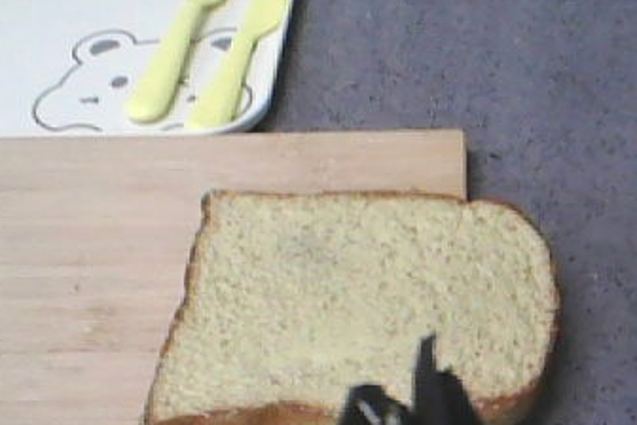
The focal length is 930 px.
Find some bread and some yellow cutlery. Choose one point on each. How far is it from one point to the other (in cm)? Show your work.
Bread: at (313, 293), depth ≈ 35.1 cm
Yellow cutlery: at (217, 105), depth ≈ 47.9 cm
Difference in the image plane ≈ 10.2 cm
Depth difference = 47.9 − 35.1 = 12.8 cm
Total distance = √(difference in the image plane² + depth difference²) = √(10.2² + 12.8²) = 16.4 cm
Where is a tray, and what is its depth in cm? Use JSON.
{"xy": [23, 33], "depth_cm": 54.8}
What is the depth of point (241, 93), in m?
0.491
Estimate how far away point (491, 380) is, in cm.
31.5
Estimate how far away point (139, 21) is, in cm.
55.0
